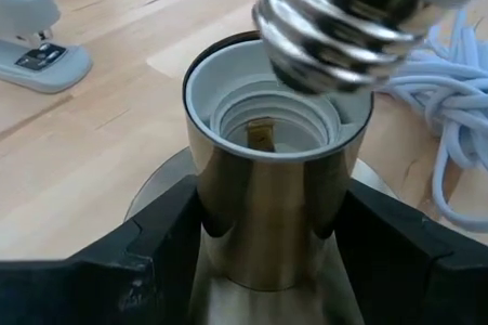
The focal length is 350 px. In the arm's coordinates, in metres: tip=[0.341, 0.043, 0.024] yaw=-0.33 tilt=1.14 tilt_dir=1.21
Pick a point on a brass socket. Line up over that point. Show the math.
Brass socket: pixel (268, 190)
Where the gripper would land: (268, 194)
Gap right in the image ≈ -0.006 m
Gap up in the image ≈ -0.021 m
Image right, in the arm's axes = (cos(yaw), sin(yaw)) = (cos(-0.33), sin(-0.33)) = (0.946, -0.324)
Image up, in the arm's axes = (-sin(yaw), cos(yaw)) = (0.324, 0.946)
Move = gap right × image right + gap up × image up = -0.006 × (0.946, -0.324) + (-0.021) × (0.324, 0.946) = (-0.012, -0.018) m
Goal = tip + move = (0.341, 0.043) + (-0.012, -0.018) = (0.329, 0.025) m
Distance to move = √((-0.012)² + (-0.018)²) = 0.022 m
Already lined up (within 0.02 m)? 0.022 ≥ 0.02, so no
